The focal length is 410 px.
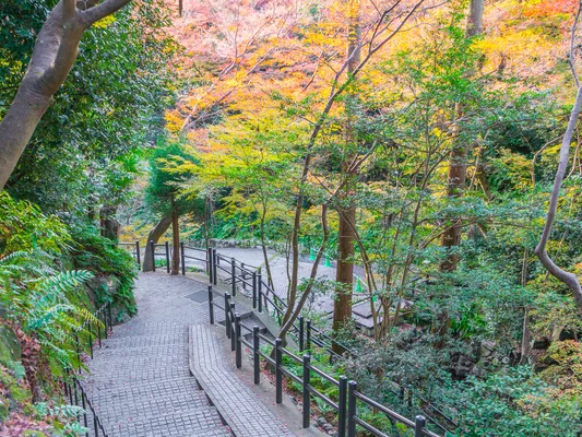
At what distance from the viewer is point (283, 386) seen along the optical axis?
6106 mm

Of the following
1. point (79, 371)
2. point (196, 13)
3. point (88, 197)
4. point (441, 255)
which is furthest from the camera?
point (196, 13)

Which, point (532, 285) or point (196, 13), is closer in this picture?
point (532, 285)

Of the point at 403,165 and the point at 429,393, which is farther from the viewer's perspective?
the point at 403,165

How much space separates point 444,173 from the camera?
31.4 feet

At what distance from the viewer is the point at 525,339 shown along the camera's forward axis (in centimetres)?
784

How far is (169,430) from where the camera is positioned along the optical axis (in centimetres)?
445

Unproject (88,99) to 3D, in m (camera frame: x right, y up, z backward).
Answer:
(-2.84, 1.66, -5.74)

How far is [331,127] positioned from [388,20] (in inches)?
122

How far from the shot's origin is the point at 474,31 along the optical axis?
26.7 feet

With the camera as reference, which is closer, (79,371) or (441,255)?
(79,371)

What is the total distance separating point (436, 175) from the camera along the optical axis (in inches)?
342

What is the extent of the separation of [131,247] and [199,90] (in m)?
8.70

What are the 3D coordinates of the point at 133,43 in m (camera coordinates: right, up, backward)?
(-2.50, 2.79, -6.49)

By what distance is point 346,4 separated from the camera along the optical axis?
8.31 meters

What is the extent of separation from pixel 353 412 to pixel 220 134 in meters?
7.00

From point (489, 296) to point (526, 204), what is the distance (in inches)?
53.8

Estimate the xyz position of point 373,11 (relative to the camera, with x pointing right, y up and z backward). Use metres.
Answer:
(1.83, 4.57, -8.98)

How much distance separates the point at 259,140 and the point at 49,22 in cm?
434

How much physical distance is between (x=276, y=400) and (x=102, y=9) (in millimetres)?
4691

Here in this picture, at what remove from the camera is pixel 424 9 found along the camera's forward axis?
813 centimetres

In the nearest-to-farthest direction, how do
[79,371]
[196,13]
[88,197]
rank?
[79,371] → [88,197] → [196,13]

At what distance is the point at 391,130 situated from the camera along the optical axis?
5963 mm
